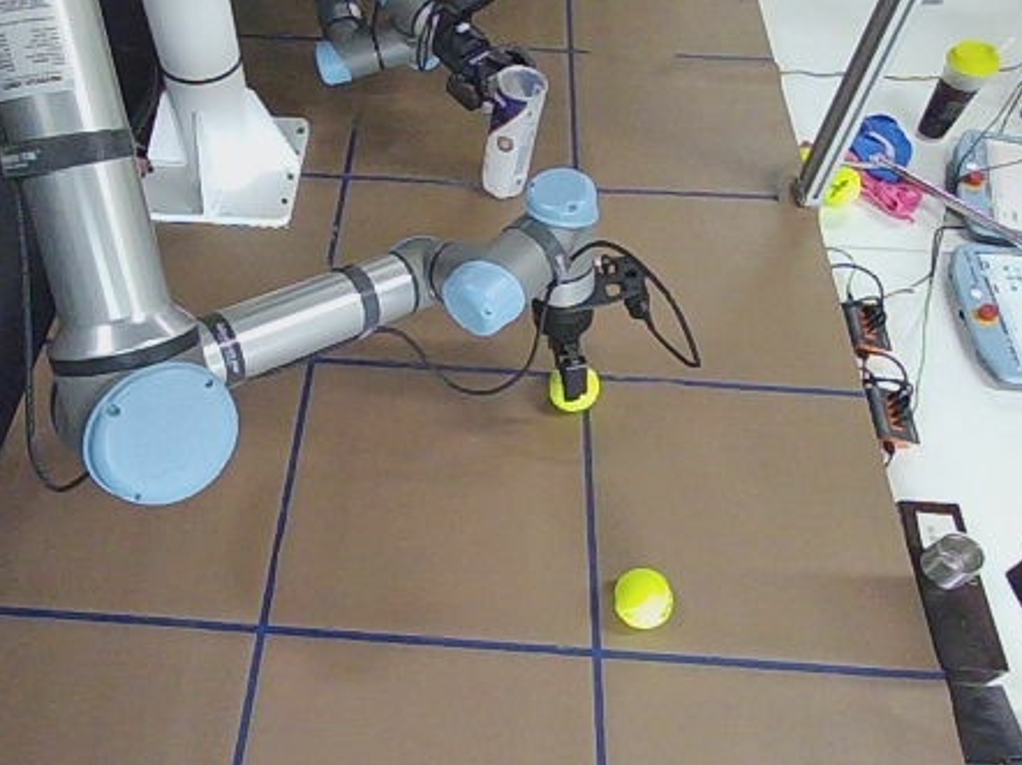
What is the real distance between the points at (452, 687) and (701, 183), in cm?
96.8
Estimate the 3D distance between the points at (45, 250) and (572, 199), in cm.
52.2
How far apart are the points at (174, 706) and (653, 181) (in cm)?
111.2
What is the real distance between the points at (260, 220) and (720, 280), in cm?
74.9
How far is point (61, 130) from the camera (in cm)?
59.2
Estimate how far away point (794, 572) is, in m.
1.067
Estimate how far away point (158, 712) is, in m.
0.968
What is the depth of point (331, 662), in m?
1.004
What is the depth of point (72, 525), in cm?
110.5
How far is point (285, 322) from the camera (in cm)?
86.8
